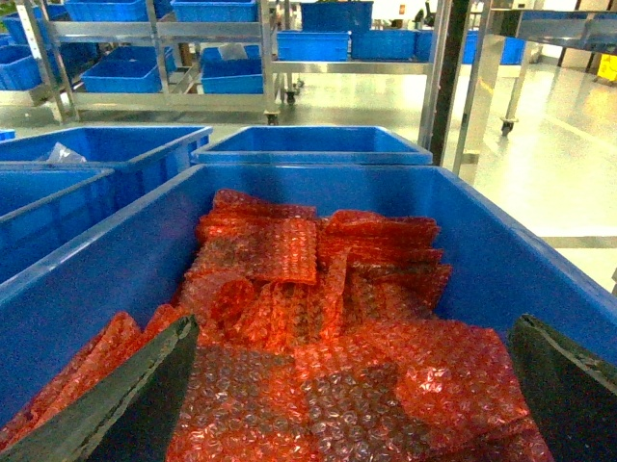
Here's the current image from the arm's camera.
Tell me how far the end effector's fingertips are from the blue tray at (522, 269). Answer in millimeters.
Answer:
around 249 millimeters
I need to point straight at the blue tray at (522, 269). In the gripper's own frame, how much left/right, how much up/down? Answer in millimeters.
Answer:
right by 149 millimeters, down by 100 millimeters
